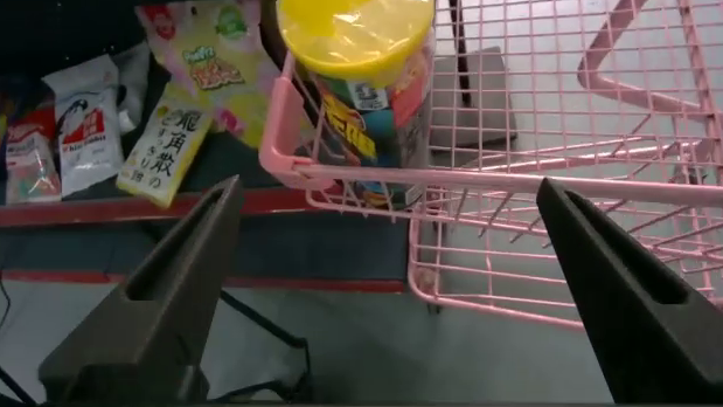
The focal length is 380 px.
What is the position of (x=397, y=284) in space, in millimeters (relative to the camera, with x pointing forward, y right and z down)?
(833, 78, 178)

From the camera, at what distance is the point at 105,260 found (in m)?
1.102

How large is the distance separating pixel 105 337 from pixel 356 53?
13.0cm

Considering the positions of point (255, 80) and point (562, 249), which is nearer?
point (562, 249)

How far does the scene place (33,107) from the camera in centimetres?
73.1

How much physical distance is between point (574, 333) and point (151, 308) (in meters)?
0.919

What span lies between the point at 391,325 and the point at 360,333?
0.081 m

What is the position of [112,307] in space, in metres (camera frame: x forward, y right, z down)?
(0.073, -0.048, 0.020)

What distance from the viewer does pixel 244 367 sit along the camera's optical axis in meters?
0.981

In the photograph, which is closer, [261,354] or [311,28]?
[311,28]

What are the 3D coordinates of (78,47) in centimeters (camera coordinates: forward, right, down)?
(70.6, -52.9, -29.2)

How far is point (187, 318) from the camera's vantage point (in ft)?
0.269

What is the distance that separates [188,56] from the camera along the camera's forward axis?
42.9cm

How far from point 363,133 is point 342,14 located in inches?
2.83

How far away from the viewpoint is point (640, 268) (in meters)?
0.085

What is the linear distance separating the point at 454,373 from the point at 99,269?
1016mm

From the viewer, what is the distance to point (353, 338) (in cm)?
93.0

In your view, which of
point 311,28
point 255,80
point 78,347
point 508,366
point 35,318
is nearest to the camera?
point 78,347

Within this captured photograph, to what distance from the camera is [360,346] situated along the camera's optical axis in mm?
920

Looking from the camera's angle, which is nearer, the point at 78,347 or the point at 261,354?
the point at 78,347

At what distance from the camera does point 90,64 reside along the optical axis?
2.076ft

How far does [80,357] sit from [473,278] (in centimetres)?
86.9

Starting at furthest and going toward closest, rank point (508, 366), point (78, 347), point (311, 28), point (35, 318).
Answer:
point (35, 318) > point (508, 366) > point (311, 28) > point (78, 347)
